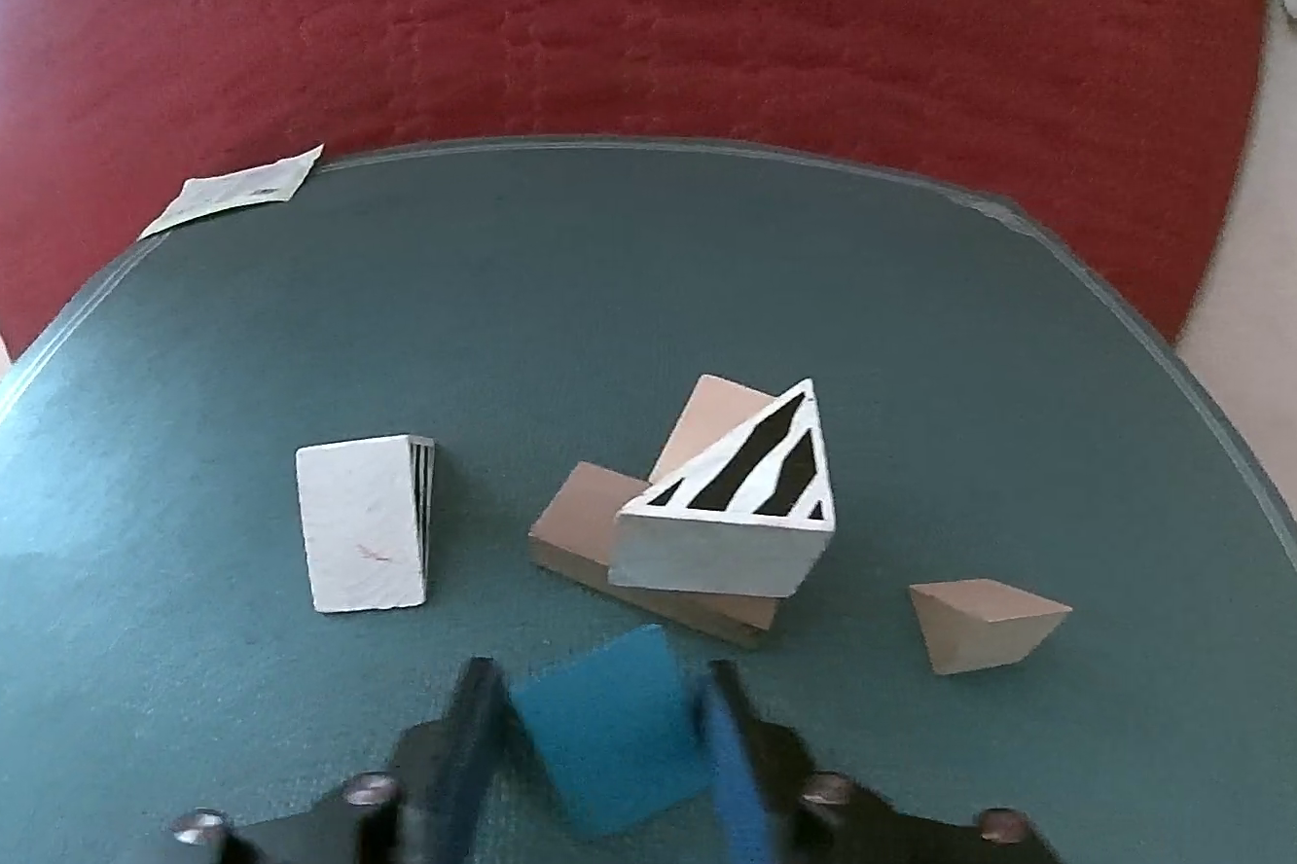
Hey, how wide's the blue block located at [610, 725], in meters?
0.032m
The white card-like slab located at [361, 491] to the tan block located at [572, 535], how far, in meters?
0.060m
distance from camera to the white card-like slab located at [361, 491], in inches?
6.2in
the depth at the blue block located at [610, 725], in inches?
4.5in
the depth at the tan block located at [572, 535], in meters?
0.159m
